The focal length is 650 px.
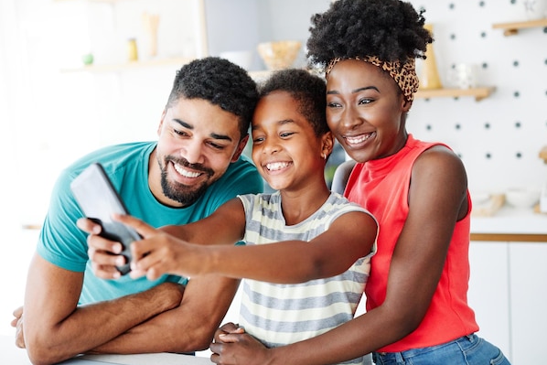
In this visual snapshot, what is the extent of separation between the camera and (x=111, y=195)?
930mm

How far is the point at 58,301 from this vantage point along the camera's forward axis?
135cm

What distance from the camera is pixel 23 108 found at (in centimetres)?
393

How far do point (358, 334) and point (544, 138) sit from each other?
6.92 feet

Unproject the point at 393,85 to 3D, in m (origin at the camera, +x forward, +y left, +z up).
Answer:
(1.32, -0.24, 0.20)

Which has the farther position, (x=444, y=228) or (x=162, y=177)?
(x=162, y=177)

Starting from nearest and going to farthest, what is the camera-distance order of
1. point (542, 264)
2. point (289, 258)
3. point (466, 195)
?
point (289, 258)
point (466, 195)
point (542, 264)

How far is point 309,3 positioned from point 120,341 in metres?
2.31

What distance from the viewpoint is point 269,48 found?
306cm

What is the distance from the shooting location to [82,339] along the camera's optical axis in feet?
4.26

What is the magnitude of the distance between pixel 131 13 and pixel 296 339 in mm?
3057

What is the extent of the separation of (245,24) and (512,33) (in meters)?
1.28

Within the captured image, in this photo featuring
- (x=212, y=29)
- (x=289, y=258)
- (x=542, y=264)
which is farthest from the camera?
(x=212, y=29)

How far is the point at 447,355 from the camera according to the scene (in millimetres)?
1280

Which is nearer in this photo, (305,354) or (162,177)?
(305,354)

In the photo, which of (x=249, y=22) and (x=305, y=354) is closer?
(x=305, y=354)

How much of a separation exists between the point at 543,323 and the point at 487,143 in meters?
0.88

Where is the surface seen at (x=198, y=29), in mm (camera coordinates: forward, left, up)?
(3138, 358, 734)

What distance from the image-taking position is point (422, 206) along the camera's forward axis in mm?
1220

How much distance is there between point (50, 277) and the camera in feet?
4.52

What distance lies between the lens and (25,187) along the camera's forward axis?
13.0 ft

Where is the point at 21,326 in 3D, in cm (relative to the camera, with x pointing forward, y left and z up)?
(149, 58, -33)

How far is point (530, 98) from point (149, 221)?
82.1 inches
